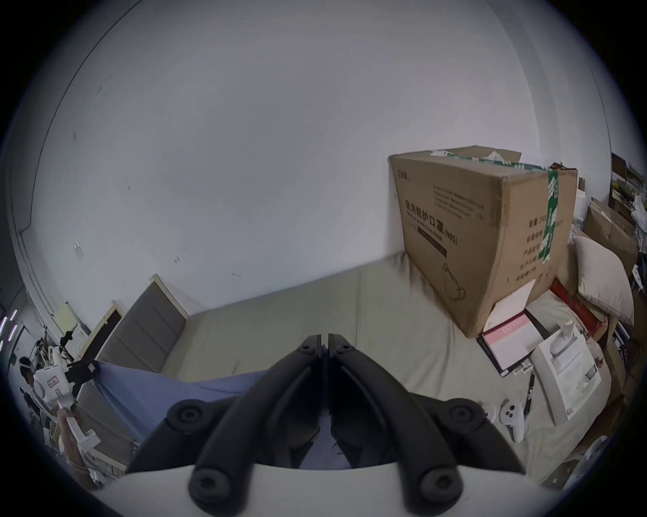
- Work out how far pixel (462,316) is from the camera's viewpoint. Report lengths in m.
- Somewhere near 0.505 m.
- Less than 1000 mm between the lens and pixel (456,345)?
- Yes
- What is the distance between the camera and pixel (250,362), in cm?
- Close to 67.2 cm.
